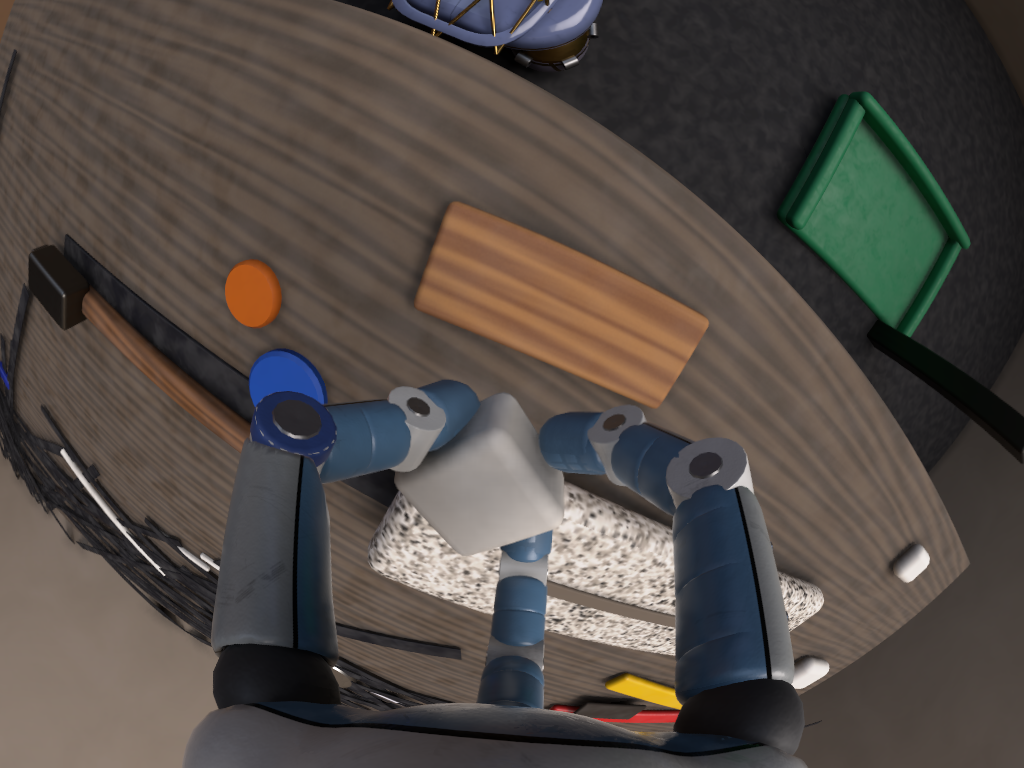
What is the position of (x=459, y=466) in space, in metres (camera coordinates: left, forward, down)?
(0.014, 0.108, 0.022)

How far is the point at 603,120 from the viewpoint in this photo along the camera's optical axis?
87.5 cm

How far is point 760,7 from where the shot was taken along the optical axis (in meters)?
0.646

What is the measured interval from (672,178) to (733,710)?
0.315m

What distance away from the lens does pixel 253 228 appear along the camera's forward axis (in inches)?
11.87

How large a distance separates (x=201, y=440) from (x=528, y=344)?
437 mm

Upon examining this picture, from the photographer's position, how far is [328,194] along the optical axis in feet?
0.943

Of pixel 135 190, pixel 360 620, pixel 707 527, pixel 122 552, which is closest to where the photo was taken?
pixel 707 527

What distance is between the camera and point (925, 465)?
125.3cm

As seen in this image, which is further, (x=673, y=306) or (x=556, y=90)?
(x=556, y=90)

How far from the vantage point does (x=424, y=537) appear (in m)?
0.325

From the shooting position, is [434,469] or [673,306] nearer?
[434,469]

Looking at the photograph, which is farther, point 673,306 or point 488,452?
point 673,306

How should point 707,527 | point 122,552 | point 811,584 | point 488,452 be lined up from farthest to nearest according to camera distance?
point 122,552, point 811,584, point 488,452, point 707,527

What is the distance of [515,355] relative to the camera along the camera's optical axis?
1.114ft

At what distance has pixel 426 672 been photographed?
0.639m

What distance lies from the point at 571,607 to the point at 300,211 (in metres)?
0.449

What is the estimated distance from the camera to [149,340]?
35.6 centimetres

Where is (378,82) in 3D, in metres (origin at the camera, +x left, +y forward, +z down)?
(0.102, 0.245, -0.230)

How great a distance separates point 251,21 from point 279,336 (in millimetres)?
309

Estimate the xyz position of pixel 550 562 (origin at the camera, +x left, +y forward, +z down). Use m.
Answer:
(-0.034, 0.337, 0.156)

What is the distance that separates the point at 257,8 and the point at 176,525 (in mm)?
757

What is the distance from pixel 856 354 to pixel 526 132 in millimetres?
1435
